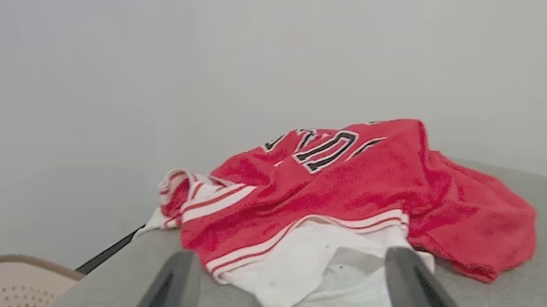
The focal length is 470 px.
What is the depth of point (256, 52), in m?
0.85
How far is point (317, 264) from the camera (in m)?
0.32
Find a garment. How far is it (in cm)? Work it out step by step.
Location: (353, 207)
Edges: (181, 239), (525, 201)
Span in pixels = √((525 − 181)² + (239 − 201)²) = 346 px
Physical span ≈ 28.9 cm
Distance from the camera = focal length × physical span ÷ span in pixels = 470 × 28.9 ÷ 346 = 39.3 cm
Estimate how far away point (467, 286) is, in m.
0.34
